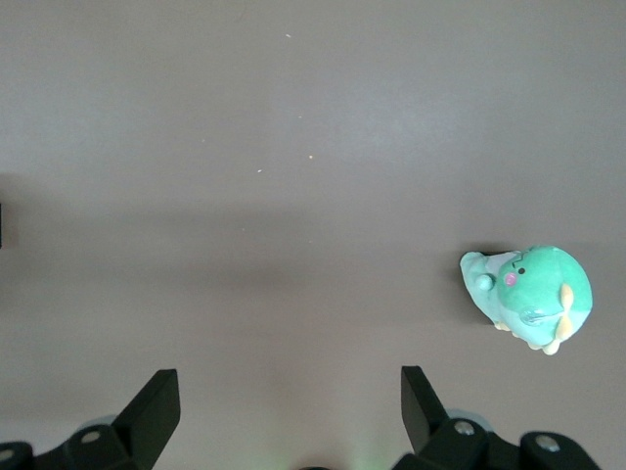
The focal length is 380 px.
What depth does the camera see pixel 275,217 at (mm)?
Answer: Around 603 millimeters.
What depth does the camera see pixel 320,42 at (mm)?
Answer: Around 547 millimeters.
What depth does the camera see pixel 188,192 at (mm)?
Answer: Around 601 millimeters.
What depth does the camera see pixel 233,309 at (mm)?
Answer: Around 637 millimeters.
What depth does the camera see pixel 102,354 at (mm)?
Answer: Around 666 millimeters.
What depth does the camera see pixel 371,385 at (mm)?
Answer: Around 654 millimeters.
